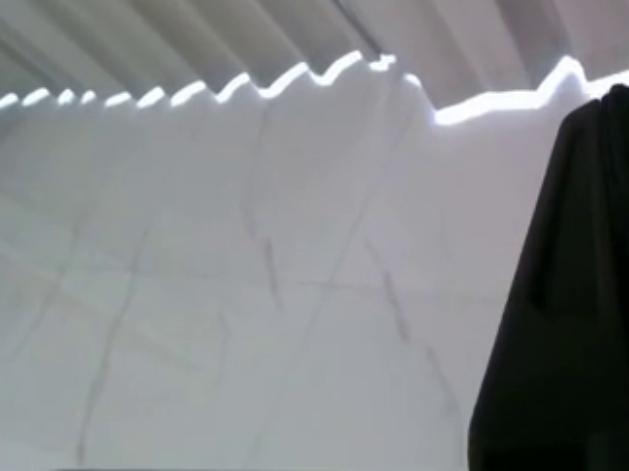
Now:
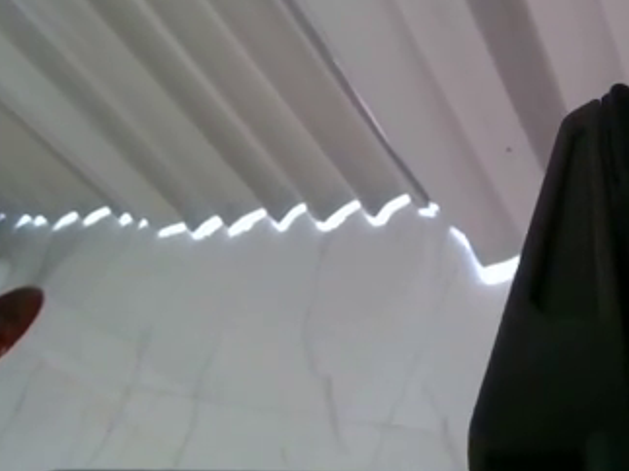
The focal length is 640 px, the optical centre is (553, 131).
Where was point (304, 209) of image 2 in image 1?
[247, 78]
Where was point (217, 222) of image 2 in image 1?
[159, 93]
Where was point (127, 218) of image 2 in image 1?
[68, 95]
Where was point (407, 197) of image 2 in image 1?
[358, 53]
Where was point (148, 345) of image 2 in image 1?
[88, 216]
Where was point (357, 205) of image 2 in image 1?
[304, 67]
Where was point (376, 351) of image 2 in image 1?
[323, 205]
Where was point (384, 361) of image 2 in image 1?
[331, 213]
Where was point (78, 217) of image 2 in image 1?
[17, 98]
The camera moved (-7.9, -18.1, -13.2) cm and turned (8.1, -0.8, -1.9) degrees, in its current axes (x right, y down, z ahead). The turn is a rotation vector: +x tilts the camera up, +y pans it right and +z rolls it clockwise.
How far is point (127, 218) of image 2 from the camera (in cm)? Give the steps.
Match in image 1: (68, 95)
Lens distortion: too large to triangulate
Estimated depth ≈ 215.3 cm
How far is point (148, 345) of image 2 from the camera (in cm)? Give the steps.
Match in image 1: (88, 216)
Lens distortion: small
Without the rotation = (88, 216) rotated by (-8.1, 0.8, 1.9) degrees = (85, 293)
Shift in x = 85 − 148 = -63 px
Pixels from centre = 85 − 553 = -468 px
Depth = (focal length × move right − pixels from centre × move ahead) / shift = (640 × (-7.9) − (-468) × (-13.2)) / (-63) = (-5056 − 6177.6) / (-63) = -11233.6 / (-63) = 178.3 cm
